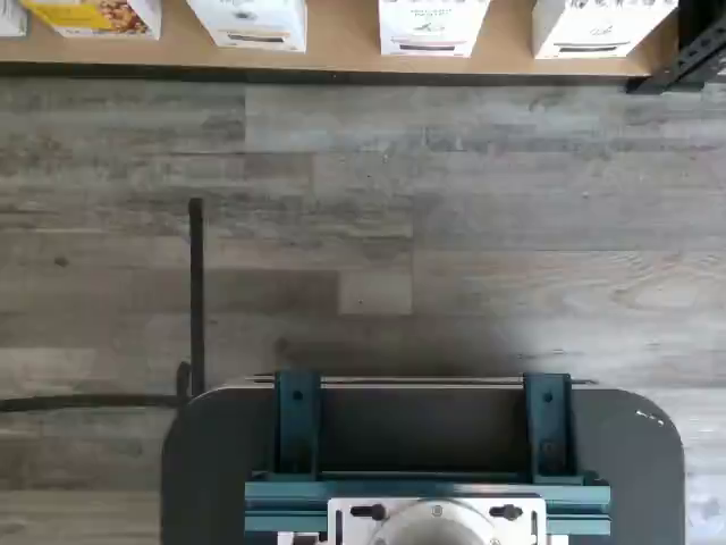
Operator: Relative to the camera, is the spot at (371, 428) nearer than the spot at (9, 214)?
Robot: Yes.
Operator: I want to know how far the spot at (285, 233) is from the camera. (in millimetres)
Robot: It's about 995mm away.
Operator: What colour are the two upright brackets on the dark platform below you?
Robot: They are dark teal.
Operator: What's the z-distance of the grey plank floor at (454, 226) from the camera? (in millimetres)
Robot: 988mm from the camera.
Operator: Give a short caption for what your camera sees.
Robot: Looking down between a shelf and a robot base
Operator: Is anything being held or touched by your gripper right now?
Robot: No gripper fingers are in view, and I can't see anything being held.
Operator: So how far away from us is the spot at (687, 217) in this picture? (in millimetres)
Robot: Looks like 985mm.
